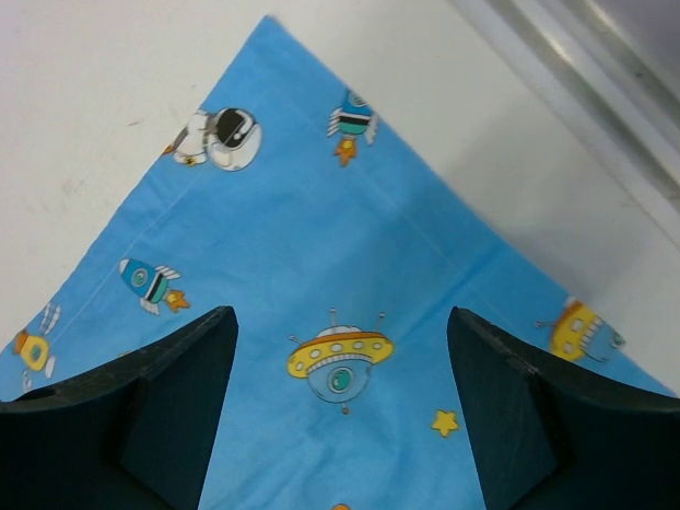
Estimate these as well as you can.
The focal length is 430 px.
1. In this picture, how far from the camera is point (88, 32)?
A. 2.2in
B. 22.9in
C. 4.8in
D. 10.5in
D. 10.5in
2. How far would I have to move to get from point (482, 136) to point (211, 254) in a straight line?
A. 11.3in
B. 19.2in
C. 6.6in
C. 6.6in
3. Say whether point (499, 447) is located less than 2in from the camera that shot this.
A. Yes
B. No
B. No
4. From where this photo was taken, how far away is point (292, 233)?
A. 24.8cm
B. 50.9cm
A. 24.8cm
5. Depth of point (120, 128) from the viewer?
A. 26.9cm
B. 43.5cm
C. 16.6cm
A. 26.9cm
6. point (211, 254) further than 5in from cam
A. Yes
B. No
A. Yes
